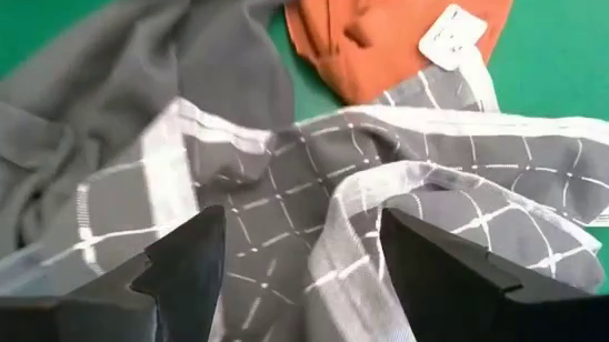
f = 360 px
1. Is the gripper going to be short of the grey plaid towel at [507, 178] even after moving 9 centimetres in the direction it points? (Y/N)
Y
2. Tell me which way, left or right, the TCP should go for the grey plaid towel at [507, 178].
right
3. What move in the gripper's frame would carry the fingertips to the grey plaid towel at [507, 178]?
15.2 centimetres to the right, 4.4 centimetres down and 13.5 centimetres forward
